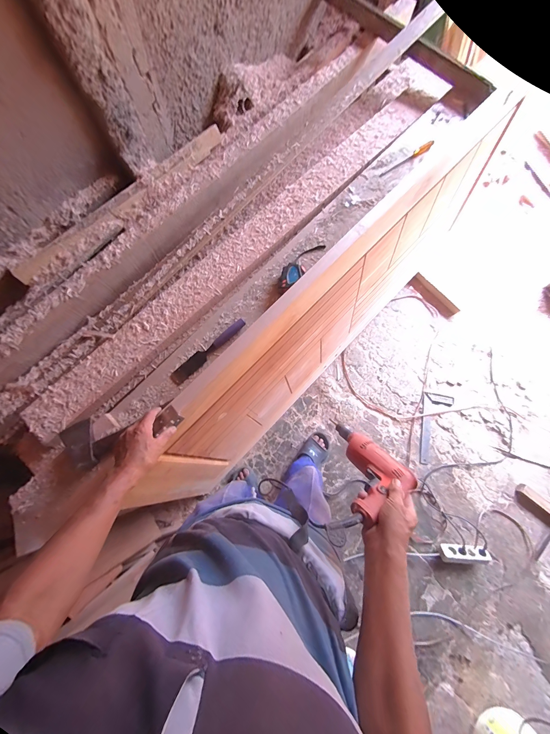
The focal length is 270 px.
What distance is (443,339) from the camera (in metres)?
1.456

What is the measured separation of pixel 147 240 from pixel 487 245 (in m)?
1.754

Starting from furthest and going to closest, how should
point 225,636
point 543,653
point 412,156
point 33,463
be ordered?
point 543,653, point 412,156, point 33,463, point 225,636

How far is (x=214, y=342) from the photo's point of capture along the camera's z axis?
0.743 m

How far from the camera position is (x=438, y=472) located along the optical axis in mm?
1290

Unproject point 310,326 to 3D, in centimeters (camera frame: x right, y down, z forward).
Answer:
(11.2, -12.9, 86.6)

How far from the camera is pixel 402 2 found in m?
1.043

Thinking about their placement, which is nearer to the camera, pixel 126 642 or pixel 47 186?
pixel 126 642

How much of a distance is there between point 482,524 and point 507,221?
167.6cm

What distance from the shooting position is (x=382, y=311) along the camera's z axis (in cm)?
148.5

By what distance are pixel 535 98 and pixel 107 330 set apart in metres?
2.792

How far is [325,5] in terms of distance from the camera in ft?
3.462

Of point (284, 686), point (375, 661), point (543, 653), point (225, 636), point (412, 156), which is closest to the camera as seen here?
point (284, 686)

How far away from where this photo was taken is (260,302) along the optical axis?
78.3 centimetres

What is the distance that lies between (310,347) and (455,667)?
4.721ft

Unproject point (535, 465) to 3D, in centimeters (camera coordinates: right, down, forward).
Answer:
(124.5, 47.1, 131.0)

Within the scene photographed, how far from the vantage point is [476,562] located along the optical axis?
1.184 meters

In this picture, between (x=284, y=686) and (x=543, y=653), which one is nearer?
(x=284, y=686)

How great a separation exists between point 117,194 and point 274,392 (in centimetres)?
83.2

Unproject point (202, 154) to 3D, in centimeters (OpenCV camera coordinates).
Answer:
(-24.0, -70.3, 90.9)

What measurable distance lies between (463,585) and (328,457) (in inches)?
30.68

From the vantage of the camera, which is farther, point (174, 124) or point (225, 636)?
point (174, 124)

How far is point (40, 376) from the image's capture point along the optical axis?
30.16 inches
